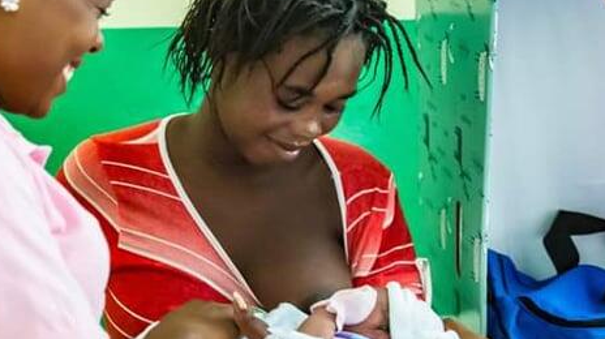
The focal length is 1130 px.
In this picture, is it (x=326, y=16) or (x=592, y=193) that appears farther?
(x=592, y=193)

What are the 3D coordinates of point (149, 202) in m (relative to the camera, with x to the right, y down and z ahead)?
(-0.24, 0.05, 1.81)

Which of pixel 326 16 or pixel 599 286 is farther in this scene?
pixel 599 286

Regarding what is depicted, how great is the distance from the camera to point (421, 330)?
177 centimetres

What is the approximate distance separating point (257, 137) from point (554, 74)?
78 cm

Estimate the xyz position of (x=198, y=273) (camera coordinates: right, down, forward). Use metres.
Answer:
(-0.17, 0.17, 1.81)

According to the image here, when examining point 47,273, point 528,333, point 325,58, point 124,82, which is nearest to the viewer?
point 47,273

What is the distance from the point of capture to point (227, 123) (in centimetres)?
177

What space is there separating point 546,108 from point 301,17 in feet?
2.54

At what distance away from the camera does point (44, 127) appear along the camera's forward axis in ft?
8.50

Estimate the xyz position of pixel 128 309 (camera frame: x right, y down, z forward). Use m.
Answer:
(-0.28, 0.22, 1.82)

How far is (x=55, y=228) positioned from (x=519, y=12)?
49.1 inches

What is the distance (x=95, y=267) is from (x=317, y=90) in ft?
1.72

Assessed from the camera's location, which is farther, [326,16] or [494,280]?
[494,280]

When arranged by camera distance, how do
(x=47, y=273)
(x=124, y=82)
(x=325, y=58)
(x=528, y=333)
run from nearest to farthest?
(x=47, y=273), (x=325, y=58), (x=528, y=333), (x=124, y=82)

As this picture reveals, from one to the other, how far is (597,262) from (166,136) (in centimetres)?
100

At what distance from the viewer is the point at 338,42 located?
1.70 m

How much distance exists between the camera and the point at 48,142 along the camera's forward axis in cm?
261

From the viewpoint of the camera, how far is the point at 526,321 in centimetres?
214

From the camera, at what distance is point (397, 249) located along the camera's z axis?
1922 millimetres

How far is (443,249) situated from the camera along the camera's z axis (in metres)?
2.36

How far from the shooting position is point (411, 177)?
8.90 feet

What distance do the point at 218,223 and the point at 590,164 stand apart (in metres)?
0.89
